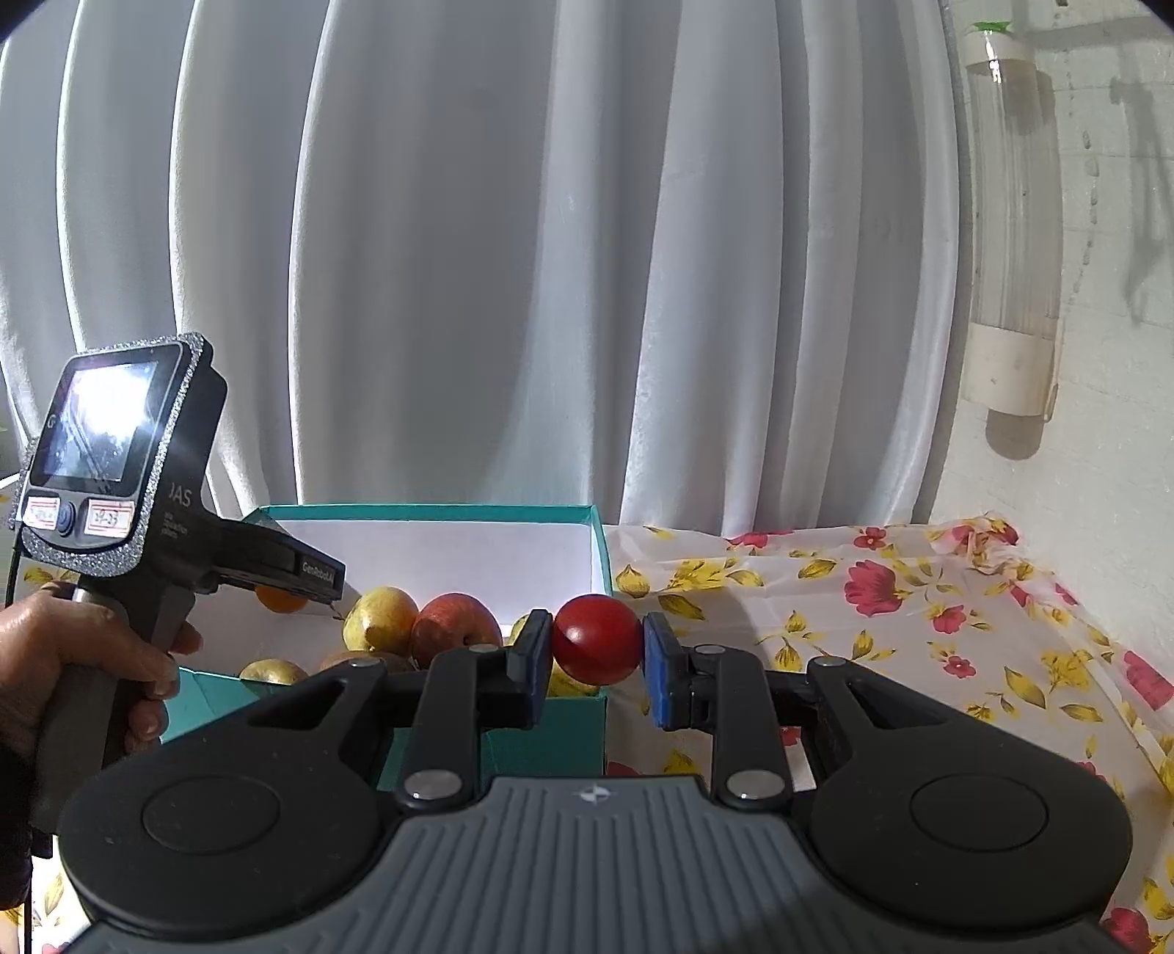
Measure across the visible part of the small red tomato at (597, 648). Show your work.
Physical size ≈ 2.3 cm
Edge pixels: (597, 594), (597, 685)
Size in pixels = 685 − 594 = 91 px
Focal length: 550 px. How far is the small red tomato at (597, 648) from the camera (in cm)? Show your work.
Distance = focal length × physical size ÷ size in pixels = 550 × 2.3 ÷ 91 = 13.9 cm
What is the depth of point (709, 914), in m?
0.037
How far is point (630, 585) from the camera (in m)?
0.500
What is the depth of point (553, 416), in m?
0.541
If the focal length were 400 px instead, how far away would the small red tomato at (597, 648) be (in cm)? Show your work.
Distance = focal length × physical size ÷ size in pixels = 400 × 2.3 ÷ 91 = 10.1 cm
